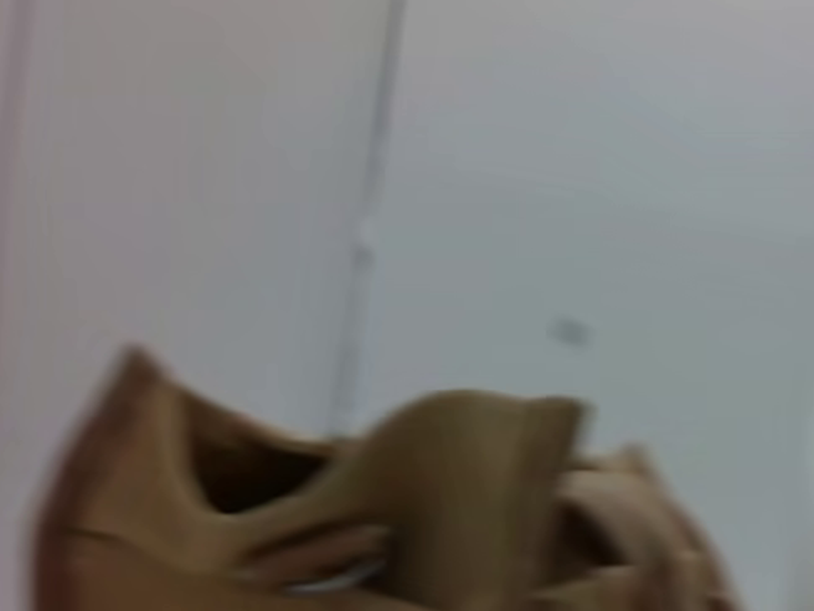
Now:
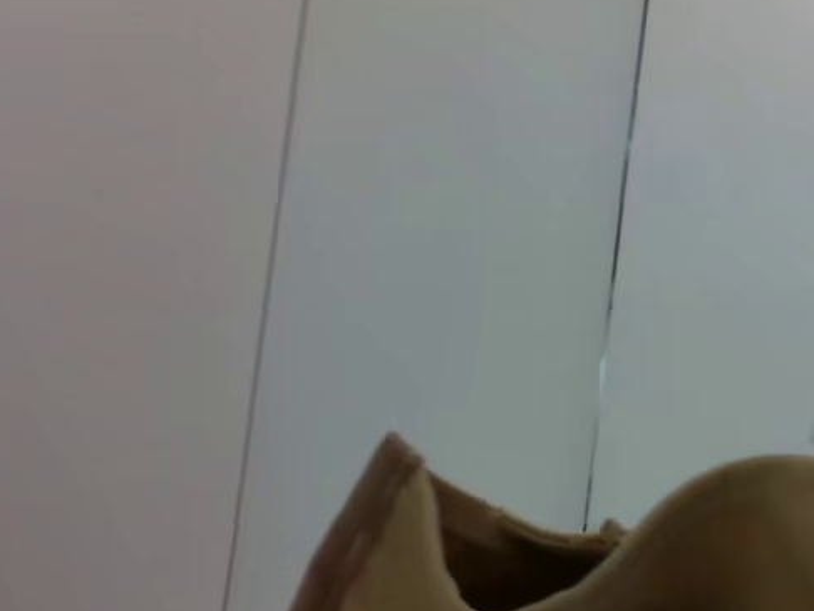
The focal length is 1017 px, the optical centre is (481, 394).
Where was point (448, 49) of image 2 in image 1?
out of view
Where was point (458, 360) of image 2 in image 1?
[216, 232]
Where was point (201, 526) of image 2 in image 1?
out of view
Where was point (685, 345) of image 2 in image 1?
[445, 231]
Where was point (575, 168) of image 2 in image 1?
[346, 41]
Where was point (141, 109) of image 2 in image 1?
out of view
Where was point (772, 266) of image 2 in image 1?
[530, 163]
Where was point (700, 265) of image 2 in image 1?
[464, 154]
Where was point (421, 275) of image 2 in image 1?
[179, 142]
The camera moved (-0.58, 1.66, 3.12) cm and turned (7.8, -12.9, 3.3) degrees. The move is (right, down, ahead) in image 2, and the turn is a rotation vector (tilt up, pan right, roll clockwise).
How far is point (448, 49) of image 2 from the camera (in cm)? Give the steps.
Match in image 1: out of view, so can't triangulate
Estimated depth ≈ 66.0 cm
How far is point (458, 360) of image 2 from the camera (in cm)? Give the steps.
Match in image 1: (216, 232)
Lens distortion: small
With the camera's turn undone = (216, 232) rotated by (-7.8, 12.9, -3.3) degrees = (448, 384)
Parallax in y = 384 − 360 = 24 px
Pixels from centre = 384 − 394 = -10 px
Depth = (focal length × move down − pixels from centre × move ahead) / parallax = (1017 × 1.66 − (-10) × 3.12) / 24 = (1688.22 − (-31.2)) / 24 = 1719.42 / 24 = 71.6 cm
